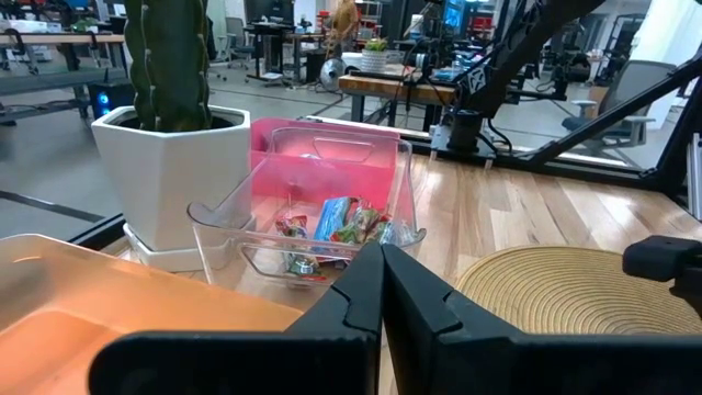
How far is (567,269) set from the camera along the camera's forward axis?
407 millimetres

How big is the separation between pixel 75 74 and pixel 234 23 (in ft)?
8.526

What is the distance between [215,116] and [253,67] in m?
5.154

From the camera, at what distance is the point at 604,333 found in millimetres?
321

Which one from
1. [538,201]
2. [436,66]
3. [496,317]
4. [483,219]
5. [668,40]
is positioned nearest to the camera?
[496,317]

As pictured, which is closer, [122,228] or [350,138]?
[122,228]

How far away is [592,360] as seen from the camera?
0.035 metres

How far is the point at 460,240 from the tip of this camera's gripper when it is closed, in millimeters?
364

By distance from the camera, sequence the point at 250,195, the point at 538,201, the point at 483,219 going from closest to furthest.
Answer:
the point at 250,195 → the point at 483,219 → the point at 538,201

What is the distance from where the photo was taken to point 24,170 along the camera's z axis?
2452 mm

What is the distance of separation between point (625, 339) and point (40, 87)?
353.1cm

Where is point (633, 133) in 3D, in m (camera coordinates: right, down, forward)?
(2.722, -0.658, 3.420)

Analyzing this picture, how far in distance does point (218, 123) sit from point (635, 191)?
731 millimetres

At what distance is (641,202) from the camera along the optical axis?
61.0 cm

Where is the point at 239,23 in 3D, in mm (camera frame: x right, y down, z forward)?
(-1565, -2429, 4833)

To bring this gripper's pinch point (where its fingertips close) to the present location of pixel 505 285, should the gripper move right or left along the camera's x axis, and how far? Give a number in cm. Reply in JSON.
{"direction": "right", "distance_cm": 15.0}

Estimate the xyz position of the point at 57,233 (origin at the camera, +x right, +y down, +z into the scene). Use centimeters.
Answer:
(-154.0, 16.8, 182.4)

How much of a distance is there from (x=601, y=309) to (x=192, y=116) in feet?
1.429

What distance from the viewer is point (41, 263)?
28.1 centimetres

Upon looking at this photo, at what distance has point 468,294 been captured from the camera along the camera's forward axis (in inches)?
14.04

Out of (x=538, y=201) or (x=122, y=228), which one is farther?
(x=538, y=201)

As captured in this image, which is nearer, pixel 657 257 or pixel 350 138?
pixel 657 257

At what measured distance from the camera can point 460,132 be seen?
711 mm

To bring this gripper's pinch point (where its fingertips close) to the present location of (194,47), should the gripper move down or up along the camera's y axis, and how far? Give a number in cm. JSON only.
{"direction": "up", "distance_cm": 15.2}

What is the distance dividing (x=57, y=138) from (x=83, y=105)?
38.2cm

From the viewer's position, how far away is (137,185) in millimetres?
312

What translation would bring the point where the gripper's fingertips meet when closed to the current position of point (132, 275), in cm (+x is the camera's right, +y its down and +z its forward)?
(-17.2, 3.6, 14.8)
